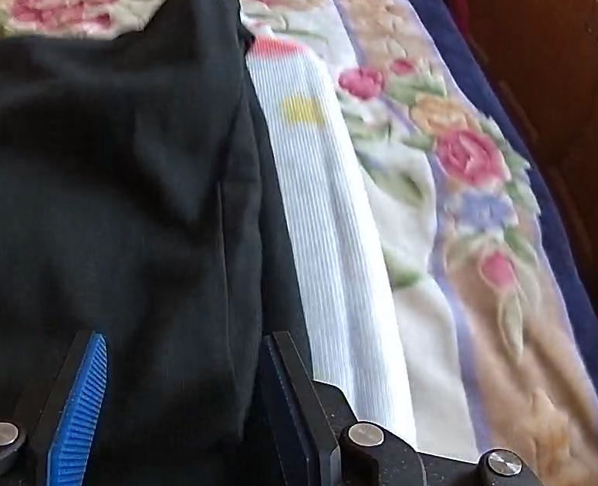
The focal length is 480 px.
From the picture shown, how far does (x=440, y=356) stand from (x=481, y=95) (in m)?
0.439

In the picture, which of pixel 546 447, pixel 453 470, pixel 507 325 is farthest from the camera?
pixel 507 325

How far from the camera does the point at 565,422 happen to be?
39.9cm

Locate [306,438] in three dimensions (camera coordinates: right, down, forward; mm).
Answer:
(3, 35, 82)

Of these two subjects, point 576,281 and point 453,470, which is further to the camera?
point 576,281

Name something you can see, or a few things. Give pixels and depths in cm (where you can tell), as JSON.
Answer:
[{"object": "floral blanket", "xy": [457, 164], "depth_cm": 57.7}, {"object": "white ribbed cloth", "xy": [333, 257]}]

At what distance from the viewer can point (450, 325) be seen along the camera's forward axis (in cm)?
45.0

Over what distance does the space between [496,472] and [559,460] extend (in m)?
0.415

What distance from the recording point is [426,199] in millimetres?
544

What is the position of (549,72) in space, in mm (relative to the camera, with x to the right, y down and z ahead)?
(724, -450, 1149)

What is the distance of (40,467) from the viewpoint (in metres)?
0.063

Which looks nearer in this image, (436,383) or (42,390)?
(42,390)

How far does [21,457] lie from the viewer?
0.214 ft

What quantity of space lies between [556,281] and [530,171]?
16.5 centimetres

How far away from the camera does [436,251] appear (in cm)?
49.9

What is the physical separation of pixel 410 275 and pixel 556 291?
179 millimetres

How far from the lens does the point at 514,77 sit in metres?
1.315

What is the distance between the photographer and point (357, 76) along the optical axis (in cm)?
70.8
